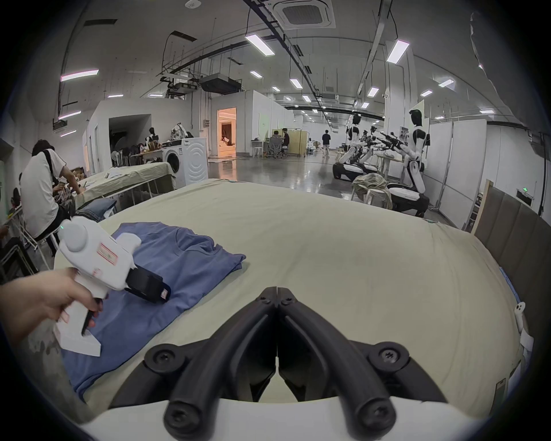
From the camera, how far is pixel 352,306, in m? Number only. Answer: 0.269
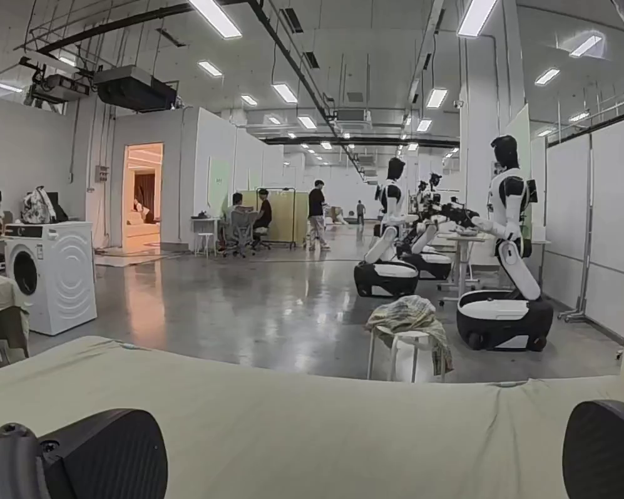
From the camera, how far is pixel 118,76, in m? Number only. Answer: 5.682
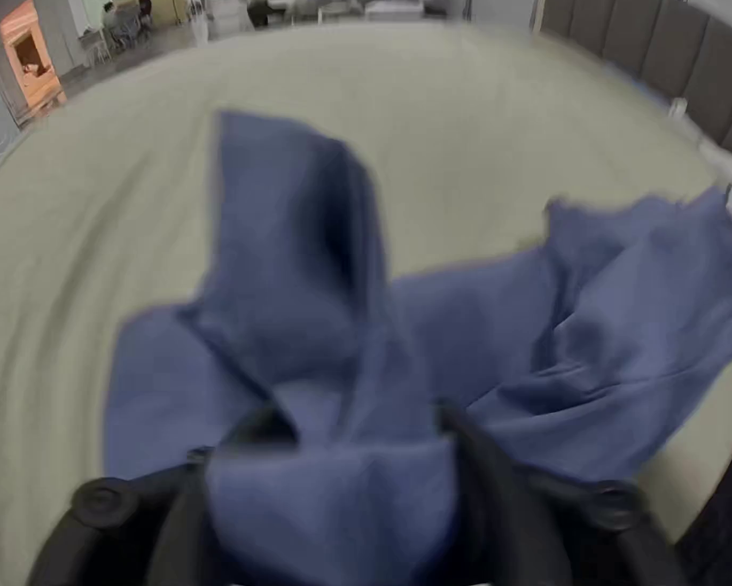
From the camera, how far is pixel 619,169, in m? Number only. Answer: 0.200
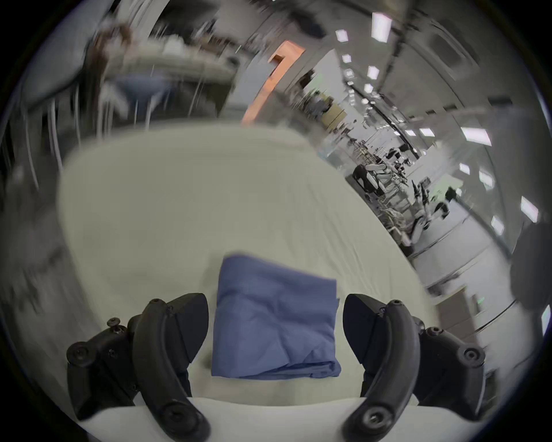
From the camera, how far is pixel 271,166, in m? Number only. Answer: 0.558
